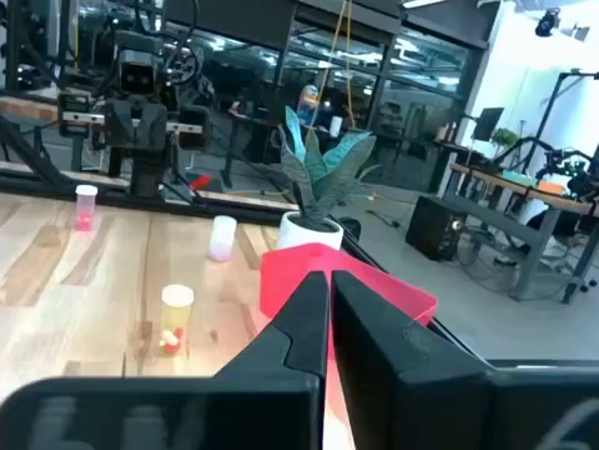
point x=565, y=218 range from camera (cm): 330.4
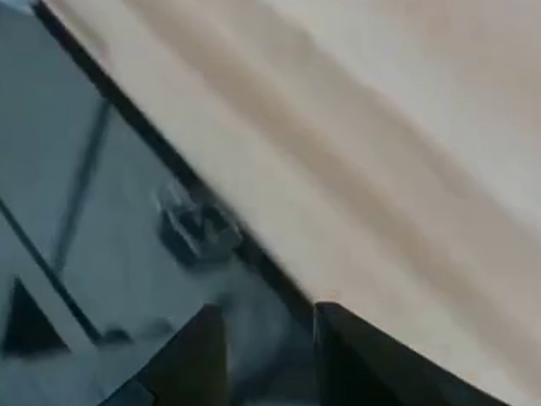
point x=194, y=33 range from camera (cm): 41.4
